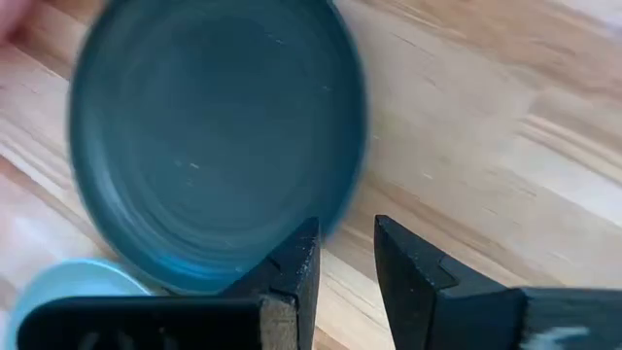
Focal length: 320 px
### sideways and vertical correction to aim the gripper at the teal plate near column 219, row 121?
That's 7.2 centimetres left and 1.9 centimetres up.

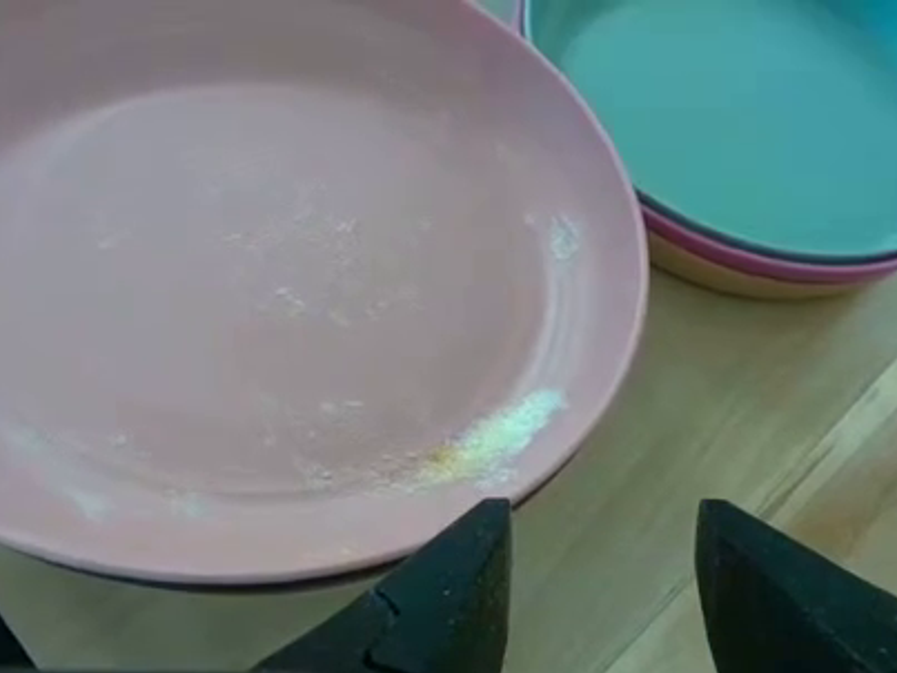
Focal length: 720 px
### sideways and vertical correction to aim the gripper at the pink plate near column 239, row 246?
That's 9.3 centimetres left and 3.1 centimetres up.

